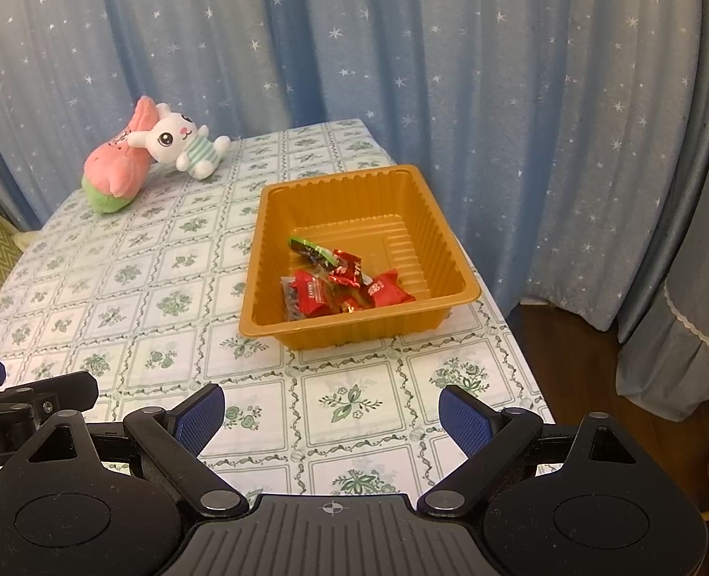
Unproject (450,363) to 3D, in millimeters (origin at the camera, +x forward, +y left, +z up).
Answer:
(343, -89, -69)

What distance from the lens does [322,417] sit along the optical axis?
31.8cm

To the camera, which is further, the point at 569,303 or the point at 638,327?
the point at 569,303

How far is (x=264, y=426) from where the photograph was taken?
1.029 feet

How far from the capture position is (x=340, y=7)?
2.245 feet

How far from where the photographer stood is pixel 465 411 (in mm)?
106

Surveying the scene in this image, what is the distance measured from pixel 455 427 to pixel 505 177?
3.041 feet

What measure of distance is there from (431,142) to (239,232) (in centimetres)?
61.0

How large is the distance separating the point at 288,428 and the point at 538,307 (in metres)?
1.266

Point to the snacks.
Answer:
[337, 284]

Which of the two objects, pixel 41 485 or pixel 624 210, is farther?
pixel 624 210

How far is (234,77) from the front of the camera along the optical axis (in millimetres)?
789

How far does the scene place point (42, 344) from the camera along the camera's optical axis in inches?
16.07

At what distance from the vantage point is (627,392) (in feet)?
3.328

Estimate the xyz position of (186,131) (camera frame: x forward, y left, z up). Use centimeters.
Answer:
(63.8, 31.4, 30.1)

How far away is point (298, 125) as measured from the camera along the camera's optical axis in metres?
0.874

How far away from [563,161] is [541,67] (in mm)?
315

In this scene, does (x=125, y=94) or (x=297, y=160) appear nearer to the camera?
(x=297, y=160)
